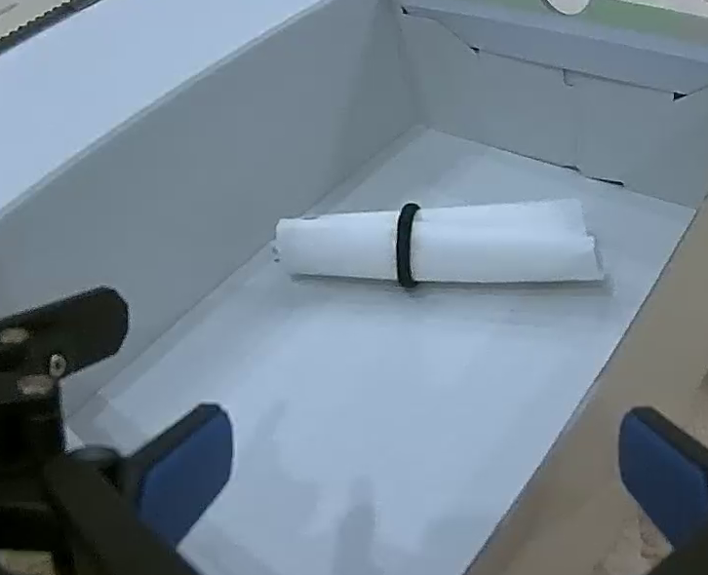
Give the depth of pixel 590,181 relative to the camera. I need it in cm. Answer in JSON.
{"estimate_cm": 42.2}

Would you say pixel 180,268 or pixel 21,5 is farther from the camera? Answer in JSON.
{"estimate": "pixel 21,5"}

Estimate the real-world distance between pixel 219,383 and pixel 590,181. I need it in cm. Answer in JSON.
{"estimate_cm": 24.6}

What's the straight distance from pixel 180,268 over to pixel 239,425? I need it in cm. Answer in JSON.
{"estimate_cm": 9.9}

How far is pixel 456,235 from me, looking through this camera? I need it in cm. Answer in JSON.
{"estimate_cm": 36.3}

